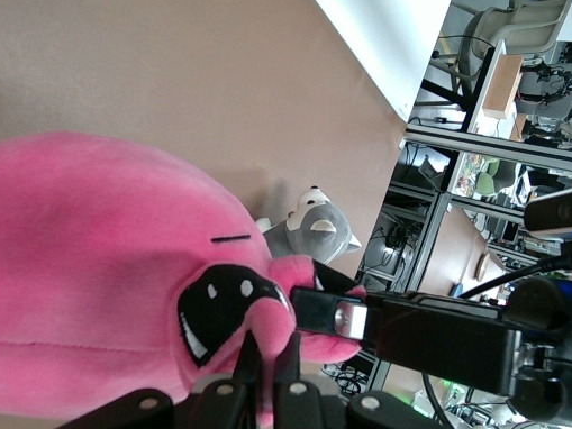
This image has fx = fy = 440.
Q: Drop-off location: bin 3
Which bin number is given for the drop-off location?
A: The drop-off location is bin 3.
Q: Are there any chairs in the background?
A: Yes, there are.
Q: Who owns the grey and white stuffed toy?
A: The photo can't tell us who owns it.
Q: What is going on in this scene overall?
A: A large pink plush toy with a black mouth area lies on a tan surface near black gripper parts, with a smaller grey and white plush toy just beyond it. In the background there is a cluttered room with chairs, desks, metal framing and cables, and the view appears turned on its side.
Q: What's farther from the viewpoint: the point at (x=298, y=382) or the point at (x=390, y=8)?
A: the point at (x=390, y=8)
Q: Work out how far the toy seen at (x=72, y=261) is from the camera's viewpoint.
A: 182 millimeters
